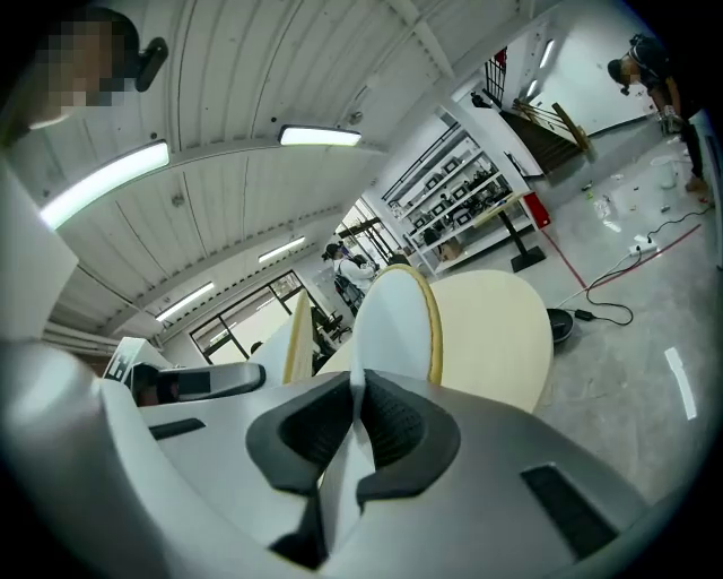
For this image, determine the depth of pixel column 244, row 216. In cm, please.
about 239.1 cm
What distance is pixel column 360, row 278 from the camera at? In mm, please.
about 2213 mm
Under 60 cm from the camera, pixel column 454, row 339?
yes
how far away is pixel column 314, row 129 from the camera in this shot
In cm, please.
about 140.3 cm
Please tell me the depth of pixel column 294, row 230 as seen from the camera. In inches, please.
about 142.3 in
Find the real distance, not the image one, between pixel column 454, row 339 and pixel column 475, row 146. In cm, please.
about 341.0 cm
